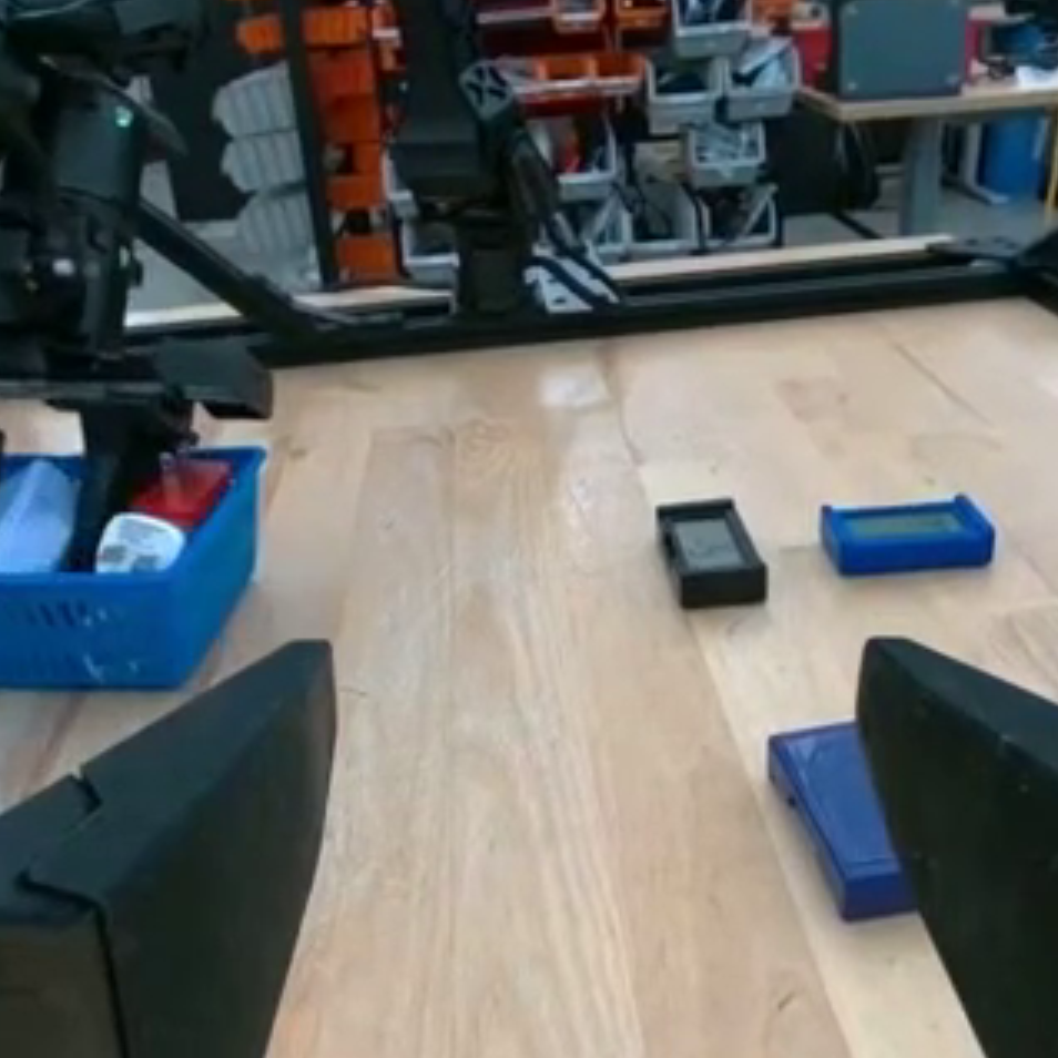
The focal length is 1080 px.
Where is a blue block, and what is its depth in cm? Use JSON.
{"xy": [813, 756], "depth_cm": 31.4}
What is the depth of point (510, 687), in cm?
38.8
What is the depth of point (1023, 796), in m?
0.077
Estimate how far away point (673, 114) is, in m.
2.169
